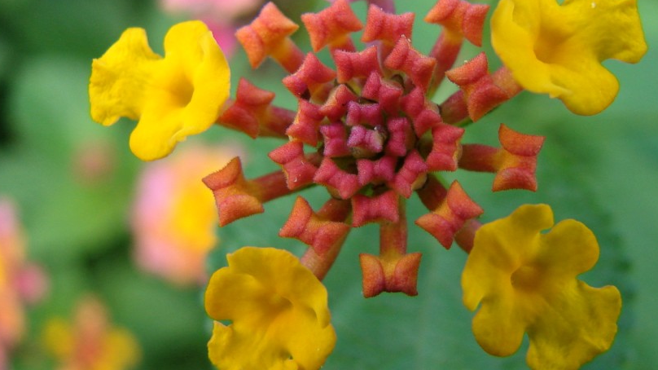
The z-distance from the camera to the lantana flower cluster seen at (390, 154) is 0.070 metres.
